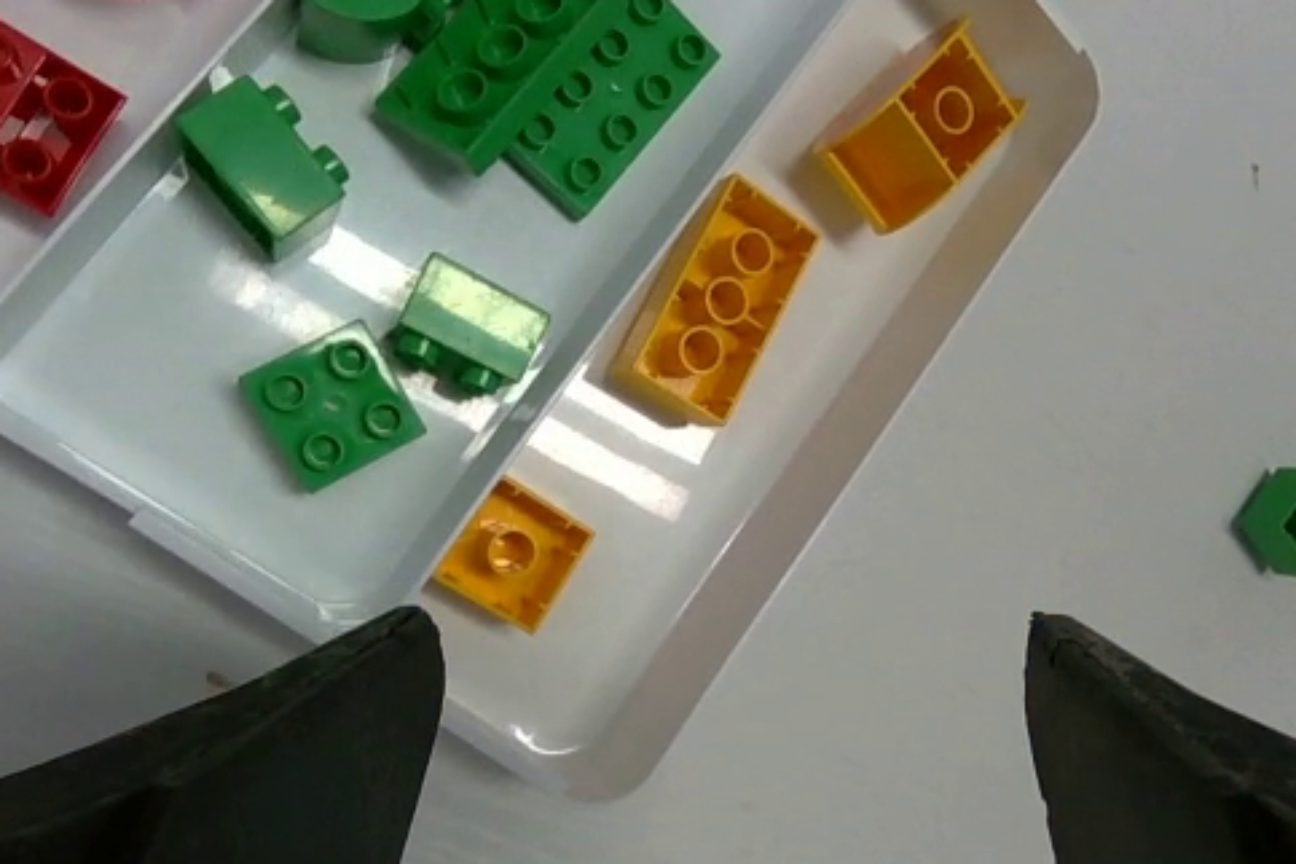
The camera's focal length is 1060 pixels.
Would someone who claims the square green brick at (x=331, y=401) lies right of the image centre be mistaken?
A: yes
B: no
A
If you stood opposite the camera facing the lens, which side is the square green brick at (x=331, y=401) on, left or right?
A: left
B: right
B
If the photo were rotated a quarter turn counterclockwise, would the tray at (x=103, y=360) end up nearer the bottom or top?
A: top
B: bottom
B
